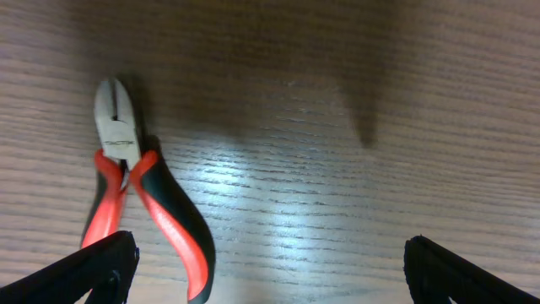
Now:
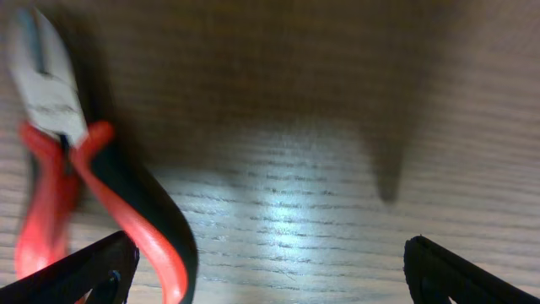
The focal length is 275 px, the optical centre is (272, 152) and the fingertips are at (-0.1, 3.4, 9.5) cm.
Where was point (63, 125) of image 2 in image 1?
[127, 154]
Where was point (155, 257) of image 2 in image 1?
[184, 254]
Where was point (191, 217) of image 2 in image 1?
[211, 222]
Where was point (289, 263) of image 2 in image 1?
[290, 261]
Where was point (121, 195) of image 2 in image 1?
[161, 205]
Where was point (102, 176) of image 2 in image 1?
[149, 191]
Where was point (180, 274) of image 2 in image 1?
[202, 269]
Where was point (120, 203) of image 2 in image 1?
[160, 211]
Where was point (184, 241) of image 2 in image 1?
[206, 242]
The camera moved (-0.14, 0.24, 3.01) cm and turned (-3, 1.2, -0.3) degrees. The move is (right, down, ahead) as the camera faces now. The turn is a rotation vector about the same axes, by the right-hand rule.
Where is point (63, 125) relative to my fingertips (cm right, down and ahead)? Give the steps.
Match in image 1: (127, 154)
Lens distortion: small
Without the rotation = (127, 154) rotated by (3, -1.2, 0.3) degrees = (119, 139)
Parallax in x = 119 − 63 = 56 px
Pixels from centre = 119 − 272 = -153 px
Depth = (focal length × move right − pixels from centre × move ahead) / parallax = (275 × (-0.14) − (-153) × 3.01) / 56 = (-38.5 − (-460.53)) / 56 = 422.03 / 56 = 7.5 cm
Right of the camera = (x − centre x) × depth / focal length = (63 − 272) × 7.5 / 275 = -5.7 cm
Down from the camera = (y − centre y) × depth / focal length = (125 − 152) × 7.5 / 275 = -0.7 cm
From the fingertips = (right, down, depth) − fingertips = (-5.7, -0.7, 7.5) − (-0.1, 3.4, 9.5) = (-5.6, -4.1, -2.0) cm
Between the fingers? no
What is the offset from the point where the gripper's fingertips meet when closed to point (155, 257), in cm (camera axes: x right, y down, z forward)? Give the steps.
Match in image 1: (184, 254)
Lens distortion: small
Without the rotation = (184, 254) rotated by (3, -1.2, 0.3) degrees = (179, 238)
Parallax in x = 179 − 155 = 24 px
Pixels from centre = 179 − 272 = -93 px
Depth = (focal length × move right − pixels from centre × move ahead) / parallax = (275 × (-0.14) − (-93) × 3.01) / 24 = (-38.5 − (-279.93)) / 24 = 241.43 / 24 = 10.1 cm
Right of the camera = (x − centre x) × depth / focal length = (155 − 272) × 10.1 / 275 = -4.3 cm
Down from the camera = (y − centre y) × depth / focal length = (257 − 152) × 10.1 / 275 = 3.9 cm
From the fingertips = (right, down, depth) − fingertips = (-4.3, 3.9, 10.1) − (-0.1, 3.4, 9.5) = (-4.2, 0.5, 0.6) cm
Between the fingers? maybe
